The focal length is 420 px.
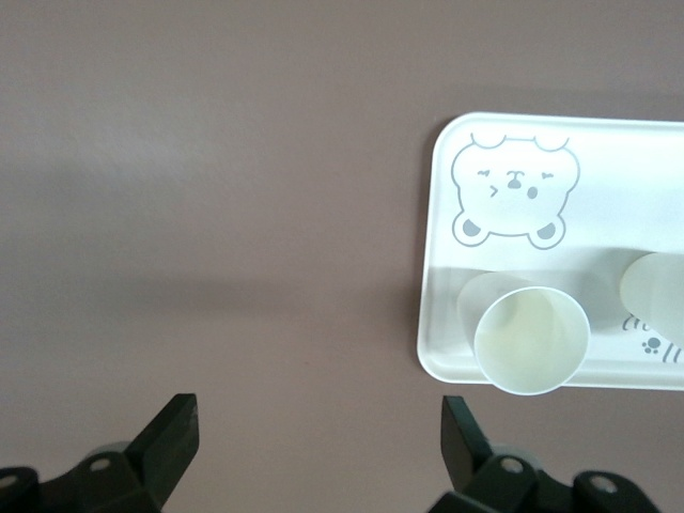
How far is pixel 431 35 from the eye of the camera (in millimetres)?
311

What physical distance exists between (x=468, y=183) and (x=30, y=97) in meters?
0.349

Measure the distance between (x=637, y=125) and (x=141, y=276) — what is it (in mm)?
415

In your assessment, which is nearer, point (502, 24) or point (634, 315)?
point (502, 24)

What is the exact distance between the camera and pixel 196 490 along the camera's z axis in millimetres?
389

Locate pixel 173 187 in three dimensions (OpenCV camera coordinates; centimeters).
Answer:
(-13.9, -5.9, 33.3)

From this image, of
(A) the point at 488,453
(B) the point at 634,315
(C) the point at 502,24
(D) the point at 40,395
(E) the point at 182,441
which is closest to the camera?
(A) the point at 488,453

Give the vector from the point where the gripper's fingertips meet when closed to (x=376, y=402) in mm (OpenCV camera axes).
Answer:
(38, 64, 207)

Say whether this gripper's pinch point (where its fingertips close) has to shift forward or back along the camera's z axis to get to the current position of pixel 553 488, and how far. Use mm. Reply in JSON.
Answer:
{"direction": "back", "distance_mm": 62}

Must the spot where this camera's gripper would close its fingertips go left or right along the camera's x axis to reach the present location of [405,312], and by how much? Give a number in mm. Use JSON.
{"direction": "right", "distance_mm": 62}

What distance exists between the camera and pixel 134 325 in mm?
357

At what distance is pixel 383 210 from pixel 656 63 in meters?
0.236

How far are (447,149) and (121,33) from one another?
0.864ft

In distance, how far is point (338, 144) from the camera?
327 mm

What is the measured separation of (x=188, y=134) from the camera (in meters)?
0.325

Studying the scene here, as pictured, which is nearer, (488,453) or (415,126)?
(488,453)

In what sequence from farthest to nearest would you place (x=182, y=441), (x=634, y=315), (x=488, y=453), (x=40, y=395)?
(x=40, y=395)
(x=634, y=315)
(x=182, y=441)
(x=488, y=453)

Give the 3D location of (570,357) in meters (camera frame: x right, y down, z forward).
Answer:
(0.158, 0.068, 0.289)

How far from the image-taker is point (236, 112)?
1.056 ft

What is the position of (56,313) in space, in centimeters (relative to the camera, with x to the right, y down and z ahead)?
(-25.0, 4.5, 35.4)

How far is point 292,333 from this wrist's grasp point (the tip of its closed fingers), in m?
0.197

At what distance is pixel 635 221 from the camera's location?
33.6 centimetres

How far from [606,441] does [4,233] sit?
559mm

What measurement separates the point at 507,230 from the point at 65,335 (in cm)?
38.7

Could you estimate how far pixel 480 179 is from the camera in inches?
12.93

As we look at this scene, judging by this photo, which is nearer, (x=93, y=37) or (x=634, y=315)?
(x=93, y=37)

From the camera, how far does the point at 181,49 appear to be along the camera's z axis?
0.313m
